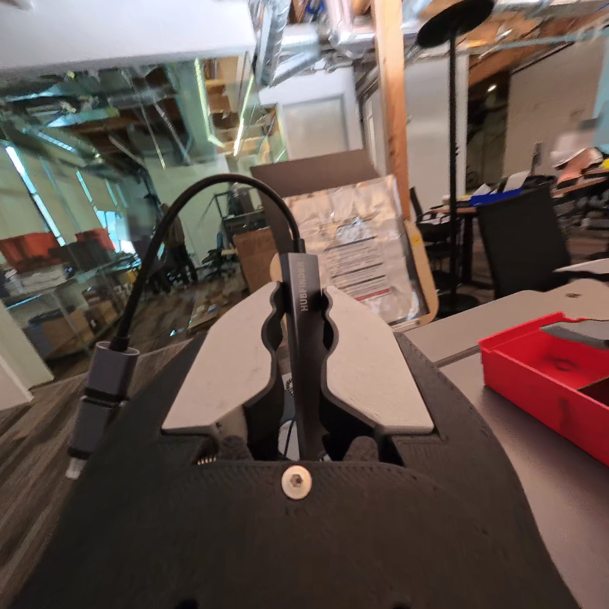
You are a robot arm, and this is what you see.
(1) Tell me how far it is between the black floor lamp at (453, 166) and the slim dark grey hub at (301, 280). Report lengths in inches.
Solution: 86.6 inches
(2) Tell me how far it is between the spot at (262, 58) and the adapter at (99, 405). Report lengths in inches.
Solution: 138.3 inches
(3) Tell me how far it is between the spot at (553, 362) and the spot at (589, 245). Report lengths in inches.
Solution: 145.3 inches
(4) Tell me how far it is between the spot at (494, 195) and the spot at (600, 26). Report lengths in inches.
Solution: 223.4 inches
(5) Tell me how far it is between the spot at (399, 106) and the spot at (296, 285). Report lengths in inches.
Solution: 133.2 inches
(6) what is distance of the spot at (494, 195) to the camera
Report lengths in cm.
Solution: 206.5 centimeters
